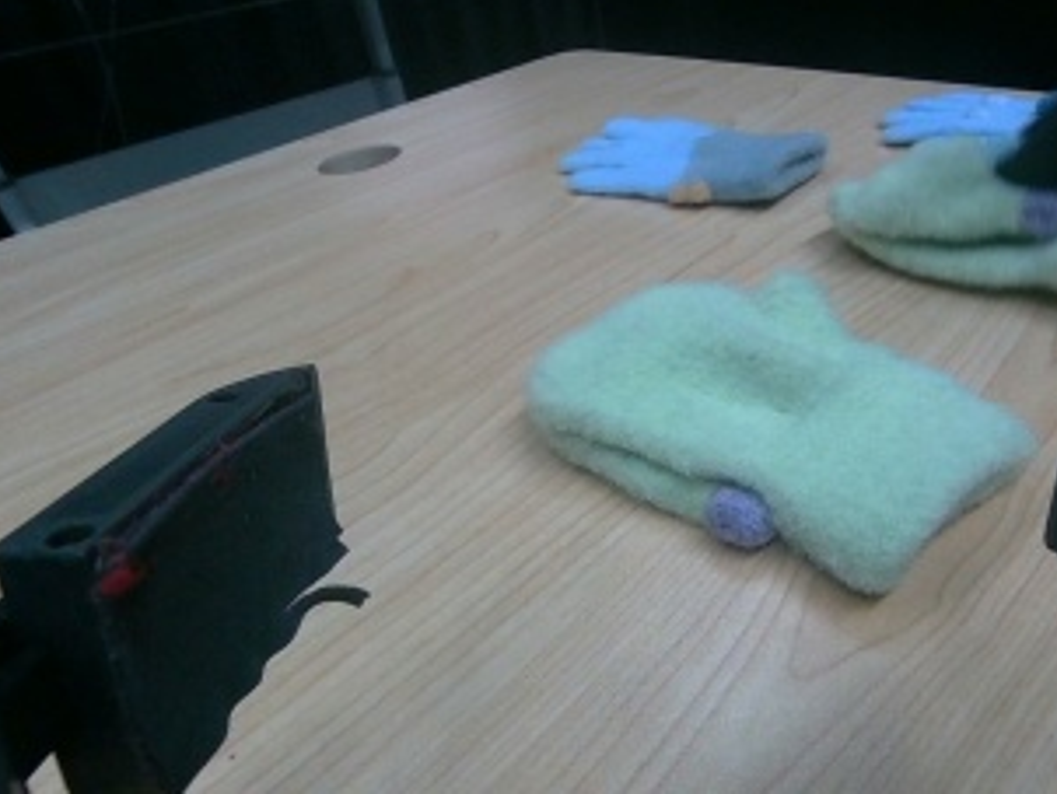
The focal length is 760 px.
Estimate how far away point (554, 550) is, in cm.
17.8
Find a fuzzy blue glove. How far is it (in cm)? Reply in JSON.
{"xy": [673, 159], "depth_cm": 35.5}
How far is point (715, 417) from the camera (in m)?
0.179
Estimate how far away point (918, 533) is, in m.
0.150
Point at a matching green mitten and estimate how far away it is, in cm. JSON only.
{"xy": [757, 417], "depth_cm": 17.9}
